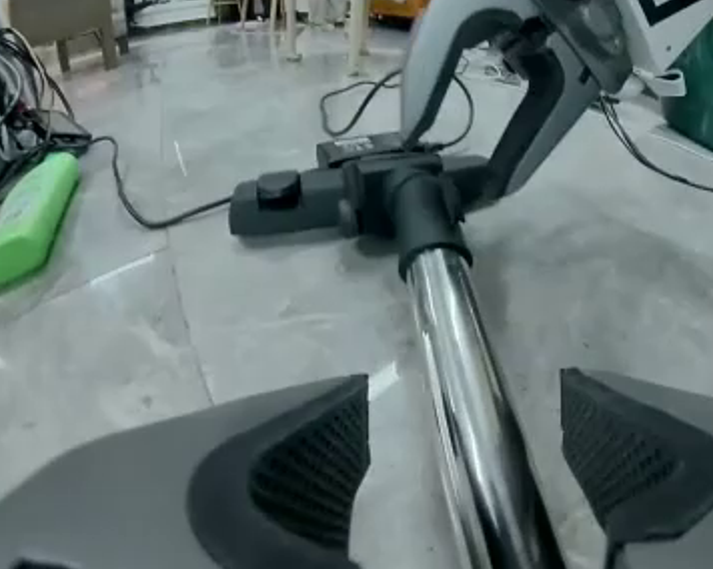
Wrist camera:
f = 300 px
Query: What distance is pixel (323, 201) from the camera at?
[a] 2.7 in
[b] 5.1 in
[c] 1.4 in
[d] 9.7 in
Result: d
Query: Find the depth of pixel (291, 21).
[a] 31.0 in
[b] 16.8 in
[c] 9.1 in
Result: a
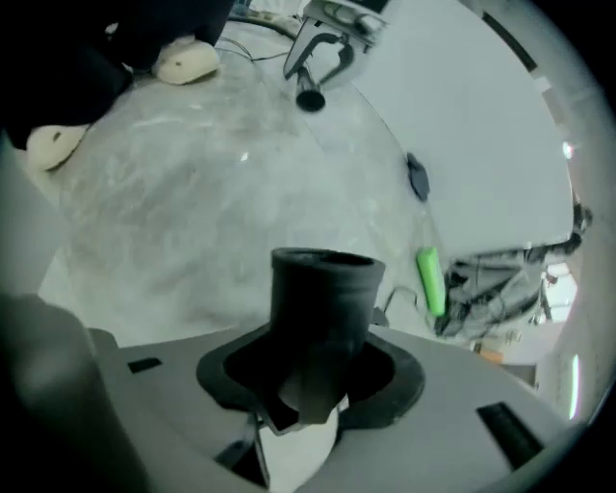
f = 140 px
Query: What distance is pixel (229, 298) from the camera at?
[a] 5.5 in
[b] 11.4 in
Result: a
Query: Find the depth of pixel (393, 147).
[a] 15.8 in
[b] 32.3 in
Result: a
